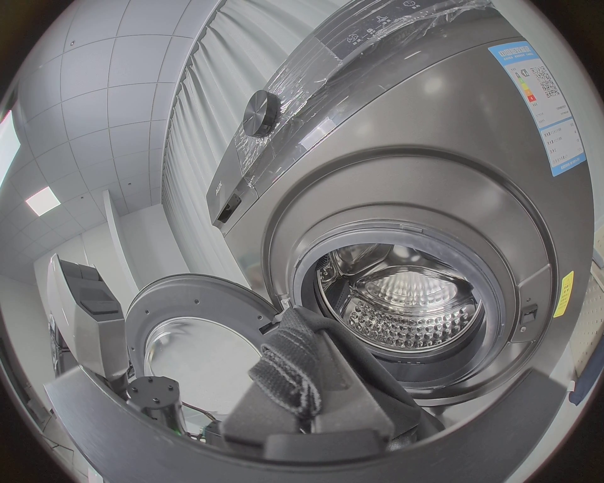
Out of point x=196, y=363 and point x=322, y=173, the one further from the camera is point x=196, y=363.
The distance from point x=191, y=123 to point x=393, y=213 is 79.1 in.
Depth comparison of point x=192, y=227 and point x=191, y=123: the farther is point x=192, y=227.
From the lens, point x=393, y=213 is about 5.8 in away.
